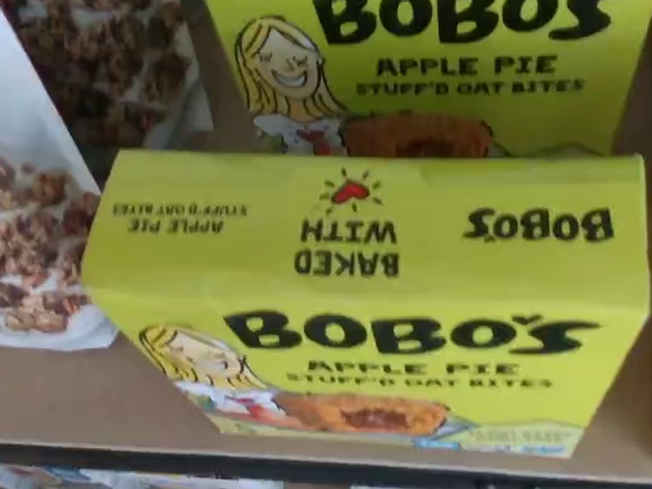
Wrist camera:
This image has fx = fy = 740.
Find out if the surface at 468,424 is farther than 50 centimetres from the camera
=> No.
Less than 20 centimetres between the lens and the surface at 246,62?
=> No.
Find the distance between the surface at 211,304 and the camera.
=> About 21.1 centimetres from the camera.
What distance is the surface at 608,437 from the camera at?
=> I'd estimate 31.6 centimetres.
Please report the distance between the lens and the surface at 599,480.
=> It's roughly 31.5 centimetres from the lens.
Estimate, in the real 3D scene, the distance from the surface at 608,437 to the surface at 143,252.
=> It comes to 21.6 centimetres.
